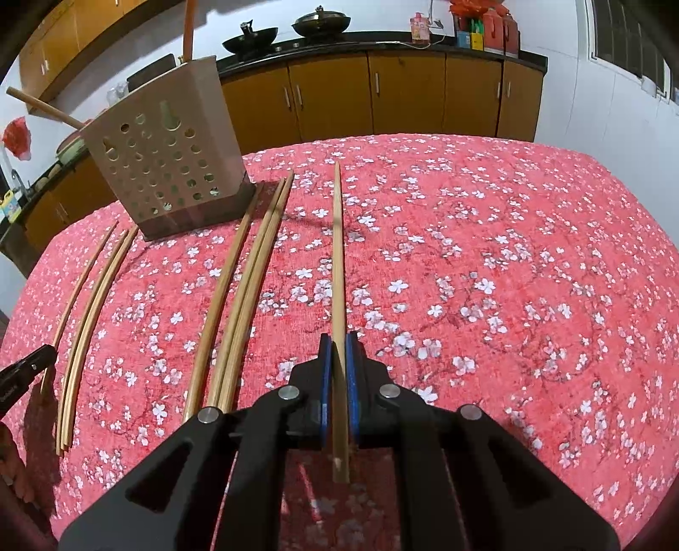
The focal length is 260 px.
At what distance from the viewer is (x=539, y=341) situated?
11.2 centimetres

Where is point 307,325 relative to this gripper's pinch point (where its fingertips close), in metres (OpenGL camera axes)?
(-0.018, 0.009, -0.011)

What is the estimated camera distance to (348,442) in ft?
0.323

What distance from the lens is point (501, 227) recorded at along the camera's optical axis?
175 millimetres

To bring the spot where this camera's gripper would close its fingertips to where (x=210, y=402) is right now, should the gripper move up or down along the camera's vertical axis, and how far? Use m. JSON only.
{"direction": "down", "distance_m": 0.029}

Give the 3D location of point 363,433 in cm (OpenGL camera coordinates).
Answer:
(0.7, -4.2, -6.1)

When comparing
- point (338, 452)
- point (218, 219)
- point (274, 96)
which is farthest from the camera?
point (274, 96)

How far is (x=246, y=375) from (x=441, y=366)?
99 millimetres

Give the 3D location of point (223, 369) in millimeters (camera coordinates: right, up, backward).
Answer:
(-63, -51, -126)

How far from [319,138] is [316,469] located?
1372 mm

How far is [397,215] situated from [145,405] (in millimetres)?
221

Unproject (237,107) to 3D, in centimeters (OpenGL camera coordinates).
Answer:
(-49.2, 81.0, -100.7)

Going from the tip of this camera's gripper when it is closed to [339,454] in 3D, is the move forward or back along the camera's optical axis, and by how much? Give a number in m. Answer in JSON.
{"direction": "back", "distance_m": 0.036}

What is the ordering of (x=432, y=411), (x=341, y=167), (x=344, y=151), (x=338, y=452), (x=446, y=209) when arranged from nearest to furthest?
(x=432, y=411)
(x=338, y=452)
(x=446, y=209)
(x=341, y=167)
(x=344, y=151)

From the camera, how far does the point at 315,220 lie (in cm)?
20.0

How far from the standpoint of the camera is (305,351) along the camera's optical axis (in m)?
0.130

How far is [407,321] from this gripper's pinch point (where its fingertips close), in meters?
0.037

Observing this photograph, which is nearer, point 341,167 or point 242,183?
point 242,183

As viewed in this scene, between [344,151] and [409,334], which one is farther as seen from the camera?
[344,151]

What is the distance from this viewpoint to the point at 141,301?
0.165 meters

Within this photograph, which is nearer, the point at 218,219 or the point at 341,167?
the point at 218,219

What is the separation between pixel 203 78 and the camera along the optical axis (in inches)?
4.99

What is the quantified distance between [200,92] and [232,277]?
136 mm

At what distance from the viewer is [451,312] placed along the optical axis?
5.28 inches

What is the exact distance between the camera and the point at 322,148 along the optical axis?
29.3cm

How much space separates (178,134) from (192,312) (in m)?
0.131

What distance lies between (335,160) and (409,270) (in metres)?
0.170
